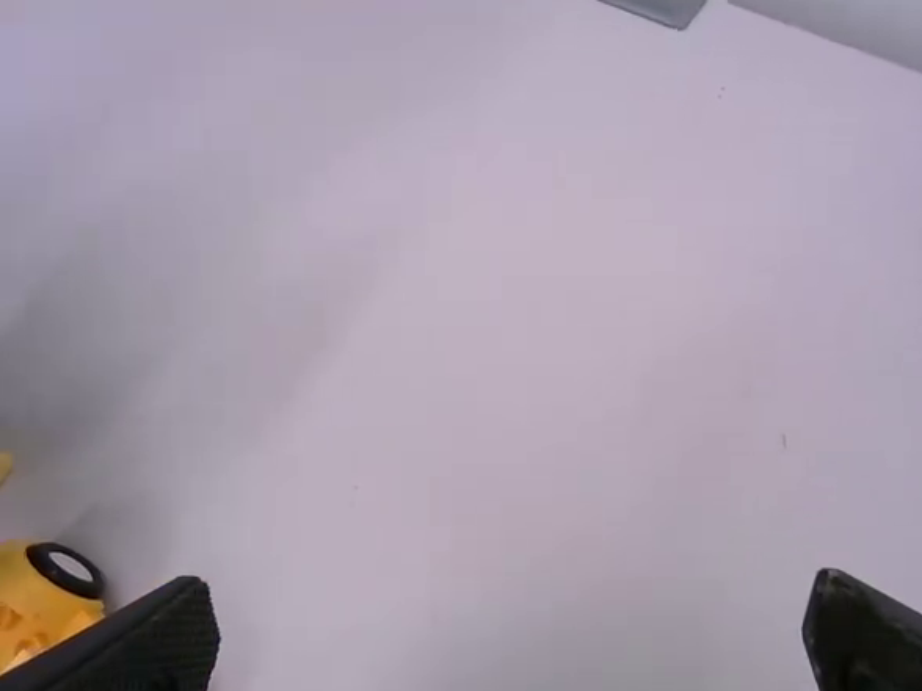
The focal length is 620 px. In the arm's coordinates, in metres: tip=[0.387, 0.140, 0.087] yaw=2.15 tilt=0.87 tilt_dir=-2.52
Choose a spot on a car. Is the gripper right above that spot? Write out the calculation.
Car: at (39, 604)
Spot straight below the gripper: (530, 635)
Offset right in the image ≈ -0.157 m
Offset up in the image ≈ 0.009 m
Image right, in the arm's axes = (cos(yaw), sin(yaw)) = (cos(2.15), sin(2.15)) = (-0.547, 0.837)
Image up, in the arm's axes = (-sin(yaw), cos(yaw)) = (-0.837, -0.547)
Move = offset right × image right + offset up × image up = -0.157 × (-0.547, 0.837) + 0.009 × (-0.837, -0.547) = (0.078, -0.136) m
Target = tip + move = (0.387, 0.140) + (0.078, -0.136) = (0.465, 0.004) m
Length of the move = √(0.078² + (-0.136)²) = 0.157 m
Lined up (within 0.02 m)? 0.157 ≥ 0.02, so no
